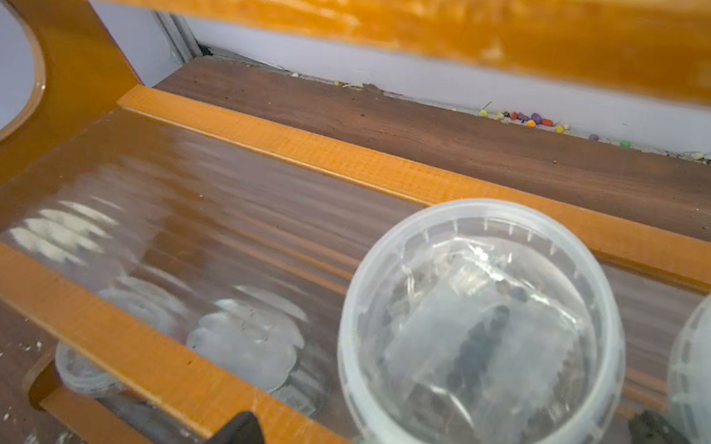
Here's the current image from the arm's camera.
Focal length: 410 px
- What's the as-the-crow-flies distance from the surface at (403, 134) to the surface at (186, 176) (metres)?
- 0.283 m
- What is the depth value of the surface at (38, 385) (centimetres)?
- 35.0 cm
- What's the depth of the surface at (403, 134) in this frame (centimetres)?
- 48.9 cm
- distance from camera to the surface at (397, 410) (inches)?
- 3.4 in
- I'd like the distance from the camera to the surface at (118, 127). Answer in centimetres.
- 31.2 cm
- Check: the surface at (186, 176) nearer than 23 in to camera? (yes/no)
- yes
